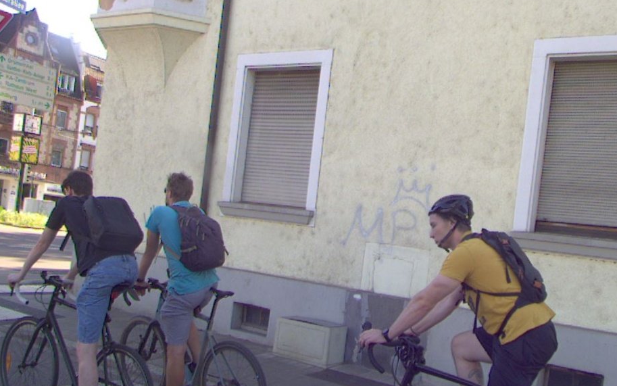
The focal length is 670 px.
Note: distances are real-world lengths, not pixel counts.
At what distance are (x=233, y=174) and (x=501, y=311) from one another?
5.92 metres

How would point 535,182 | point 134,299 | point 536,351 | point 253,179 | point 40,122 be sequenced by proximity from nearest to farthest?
point 536,351
point 134,299
point 535,182
point 253,179
point 40,122

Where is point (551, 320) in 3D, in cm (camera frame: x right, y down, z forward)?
(130, 66, 345)

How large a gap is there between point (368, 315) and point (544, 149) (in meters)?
2.59

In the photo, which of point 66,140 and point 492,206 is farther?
point 66,140

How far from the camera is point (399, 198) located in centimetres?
752

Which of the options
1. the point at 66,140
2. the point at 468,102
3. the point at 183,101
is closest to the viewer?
the point at 468,102

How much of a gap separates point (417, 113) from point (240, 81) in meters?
2.68

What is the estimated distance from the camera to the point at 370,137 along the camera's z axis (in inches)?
308

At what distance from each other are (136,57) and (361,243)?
4642 millimetres

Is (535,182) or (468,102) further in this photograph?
(468,102)

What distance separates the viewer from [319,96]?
830 centimetres

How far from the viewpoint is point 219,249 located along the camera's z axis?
5.03 metres

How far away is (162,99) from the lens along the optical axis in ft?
32.8

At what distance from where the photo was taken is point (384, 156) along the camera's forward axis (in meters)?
7.70

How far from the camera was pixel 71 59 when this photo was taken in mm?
70998

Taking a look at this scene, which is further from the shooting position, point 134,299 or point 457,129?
point 457,129

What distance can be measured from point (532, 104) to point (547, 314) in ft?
12.3

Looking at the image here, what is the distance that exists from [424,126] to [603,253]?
7.74 ft

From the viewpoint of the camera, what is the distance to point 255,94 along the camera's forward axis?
9155mm

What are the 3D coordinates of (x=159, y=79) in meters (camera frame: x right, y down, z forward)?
(-2.13, -1.56, 9.97)

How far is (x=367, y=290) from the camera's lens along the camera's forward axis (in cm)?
762

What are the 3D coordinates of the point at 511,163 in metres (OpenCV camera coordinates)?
(2.10, -0.29, 6.82)
